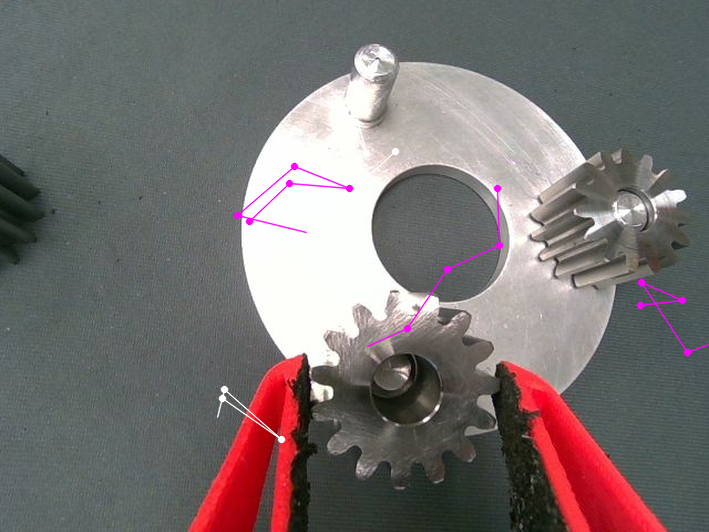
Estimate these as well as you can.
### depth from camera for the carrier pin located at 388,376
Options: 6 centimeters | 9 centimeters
9 centimeters

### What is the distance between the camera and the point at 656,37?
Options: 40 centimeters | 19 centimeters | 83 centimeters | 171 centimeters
19 centimeters

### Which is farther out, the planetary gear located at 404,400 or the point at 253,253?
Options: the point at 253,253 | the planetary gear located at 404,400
the point at 253,253

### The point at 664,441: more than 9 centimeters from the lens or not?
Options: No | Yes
Yes

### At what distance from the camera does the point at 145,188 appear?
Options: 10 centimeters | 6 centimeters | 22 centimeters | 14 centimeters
14 centimeters

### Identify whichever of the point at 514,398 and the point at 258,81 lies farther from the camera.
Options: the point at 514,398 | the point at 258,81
the point at 258,81

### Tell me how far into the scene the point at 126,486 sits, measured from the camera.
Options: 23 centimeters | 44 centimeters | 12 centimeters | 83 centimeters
12 centimeters

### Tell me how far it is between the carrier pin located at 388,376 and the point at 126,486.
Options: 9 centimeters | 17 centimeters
9 centimeters

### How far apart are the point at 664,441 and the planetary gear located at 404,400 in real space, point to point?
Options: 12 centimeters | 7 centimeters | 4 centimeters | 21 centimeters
12 centimeters

